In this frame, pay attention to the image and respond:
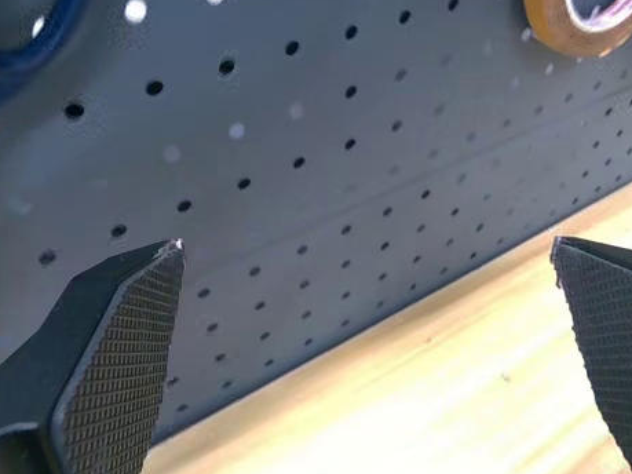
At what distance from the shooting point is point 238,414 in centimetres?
25.7

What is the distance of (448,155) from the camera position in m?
0.253

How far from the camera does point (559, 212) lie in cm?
35.1

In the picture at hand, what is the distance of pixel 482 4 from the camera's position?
0.205 metres

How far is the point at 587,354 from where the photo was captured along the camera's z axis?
0.095 meters

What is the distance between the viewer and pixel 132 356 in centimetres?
7.8

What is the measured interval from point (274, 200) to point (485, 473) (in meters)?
0.150

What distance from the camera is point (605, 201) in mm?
349

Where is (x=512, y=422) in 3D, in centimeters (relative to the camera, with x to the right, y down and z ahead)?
(9.2, 8.6, 25.3)

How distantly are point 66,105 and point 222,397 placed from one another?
0.565ft

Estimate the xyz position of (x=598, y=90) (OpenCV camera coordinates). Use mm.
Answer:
(157, -82, 289)

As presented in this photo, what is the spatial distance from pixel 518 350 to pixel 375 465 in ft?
0.313

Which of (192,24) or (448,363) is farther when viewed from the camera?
(448,363)

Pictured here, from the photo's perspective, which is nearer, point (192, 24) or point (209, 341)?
point (192, 24)

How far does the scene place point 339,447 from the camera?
0.809 ft

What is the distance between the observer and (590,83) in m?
0.281

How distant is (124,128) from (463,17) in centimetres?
13.4

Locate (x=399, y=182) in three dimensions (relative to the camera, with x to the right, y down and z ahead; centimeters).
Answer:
(3.9, -2.5, 24.6)

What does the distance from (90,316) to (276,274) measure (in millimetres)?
171

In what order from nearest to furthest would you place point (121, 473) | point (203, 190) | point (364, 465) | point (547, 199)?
1. point (121, 473)
2. point (203, 190)
3. point (364, 465)
4. point (547, 199)

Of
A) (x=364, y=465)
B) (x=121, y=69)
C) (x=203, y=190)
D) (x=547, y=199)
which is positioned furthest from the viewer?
(x=547, y=199)

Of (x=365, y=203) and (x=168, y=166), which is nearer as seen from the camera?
(x=168, y=166)
